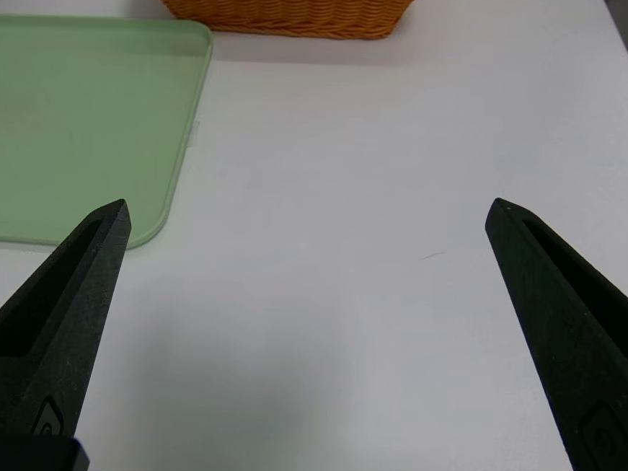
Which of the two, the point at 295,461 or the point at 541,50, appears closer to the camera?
the point at 295,461

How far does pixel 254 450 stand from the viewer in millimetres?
270

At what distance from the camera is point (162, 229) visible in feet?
1.133

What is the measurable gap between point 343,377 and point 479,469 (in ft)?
0.293

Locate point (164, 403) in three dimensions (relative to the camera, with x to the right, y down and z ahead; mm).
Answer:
(-93, 104, 280)

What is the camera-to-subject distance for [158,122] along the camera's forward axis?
40.0cm

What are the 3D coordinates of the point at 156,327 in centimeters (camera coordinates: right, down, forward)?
(-10.6, 6.2, 30.5)

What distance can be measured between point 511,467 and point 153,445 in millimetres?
206

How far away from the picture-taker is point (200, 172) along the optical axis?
0.375 meters

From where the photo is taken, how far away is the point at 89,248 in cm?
9.4

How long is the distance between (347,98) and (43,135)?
27.1cm

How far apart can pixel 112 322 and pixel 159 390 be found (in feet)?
0.195

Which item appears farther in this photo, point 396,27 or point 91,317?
point 396,27

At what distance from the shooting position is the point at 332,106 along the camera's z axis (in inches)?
16.61

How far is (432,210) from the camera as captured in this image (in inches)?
14.45

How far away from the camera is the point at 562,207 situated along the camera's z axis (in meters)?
0.375

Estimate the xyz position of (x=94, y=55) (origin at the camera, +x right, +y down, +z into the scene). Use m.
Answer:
(-0.218, -0.178, 0.442)

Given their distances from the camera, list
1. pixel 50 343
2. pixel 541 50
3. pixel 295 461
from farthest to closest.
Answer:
pixel 541 50
pixel 295 461
pixel 50 343

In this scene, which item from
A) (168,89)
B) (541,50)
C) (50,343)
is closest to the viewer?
(50,343)

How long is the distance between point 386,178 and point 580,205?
5.77 inches

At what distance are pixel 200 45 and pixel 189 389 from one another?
33.6 cm

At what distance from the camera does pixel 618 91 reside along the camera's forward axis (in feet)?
1.470
